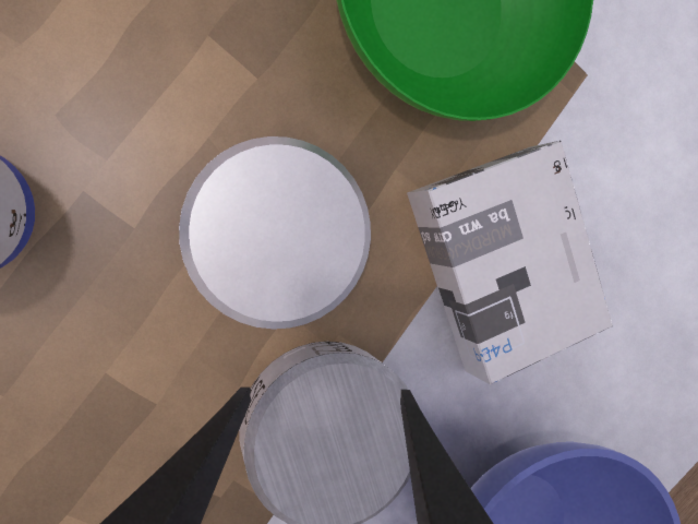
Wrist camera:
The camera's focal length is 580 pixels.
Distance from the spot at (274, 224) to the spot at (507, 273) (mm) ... 121
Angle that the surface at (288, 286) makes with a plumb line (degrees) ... 90
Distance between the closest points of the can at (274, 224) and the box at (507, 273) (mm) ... 32
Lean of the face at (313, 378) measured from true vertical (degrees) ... 90
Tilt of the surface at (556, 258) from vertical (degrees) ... 90
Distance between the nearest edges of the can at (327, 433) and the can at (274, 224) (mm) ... 16
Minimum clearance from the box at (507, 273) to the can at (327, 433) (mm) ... 41
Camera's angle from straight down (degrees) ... 16
